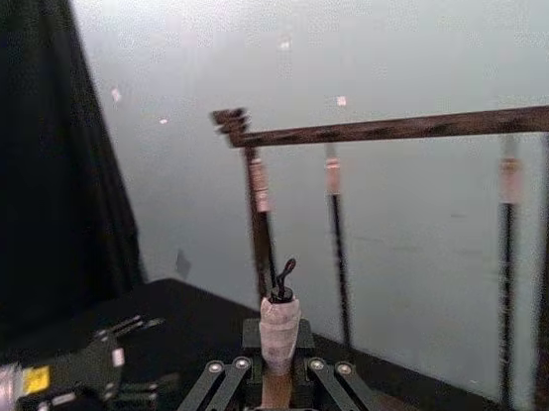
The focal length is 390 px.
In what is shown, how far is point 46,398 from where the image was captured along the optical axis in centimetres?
36.4

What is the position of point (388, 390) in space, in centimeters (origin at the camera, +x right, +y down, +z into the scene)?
(14.6, 23.7, 50.1)

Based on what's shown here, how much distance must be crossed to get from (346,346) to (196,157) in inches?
19.94

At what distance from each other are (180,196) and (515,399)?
0.653 metres

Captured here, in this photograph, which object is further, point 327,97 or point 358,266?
point 358,266

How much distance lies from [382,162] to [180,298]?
1.805ft

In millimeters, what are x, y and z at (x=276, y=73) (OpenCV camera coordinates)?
(3, -187, 554)

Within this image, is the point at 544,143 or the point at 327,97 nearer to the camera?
the point at 544,143

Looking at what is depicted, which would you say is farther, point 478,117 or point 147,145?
point 147,145

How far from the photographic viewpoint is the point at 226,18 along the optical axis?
592 mm

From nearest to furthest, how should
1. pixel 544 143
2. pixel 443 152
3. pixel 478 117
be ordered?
1. pixel 478 117
2. pixel 544 143
3. pixel 443 152

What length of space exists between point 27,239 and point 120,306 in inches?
11.15

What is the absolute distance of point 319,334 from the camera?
64.3 centimetres

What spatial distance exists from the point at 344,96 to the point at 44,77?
0.777 meters

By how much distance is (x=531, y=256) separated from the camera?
1.299 feet

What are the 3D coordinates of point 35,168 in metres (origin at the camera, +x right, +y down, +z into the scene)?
(-0.567, -0.087, 0.896)

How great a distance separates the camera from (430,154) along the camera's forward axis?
17.20 inches

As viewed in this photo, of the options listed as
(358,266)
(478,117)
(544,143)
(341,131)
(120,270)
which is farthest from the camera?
(120,270)

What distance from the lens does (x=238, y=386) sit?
0.398 ft

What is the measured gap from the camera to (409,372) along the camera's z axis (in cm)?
52.4

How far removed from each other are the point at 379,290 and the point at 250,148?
11.37 inches

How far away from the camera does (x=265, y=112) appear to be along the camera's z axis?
592mm

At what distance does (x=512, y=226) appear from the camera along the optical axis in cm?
22.9
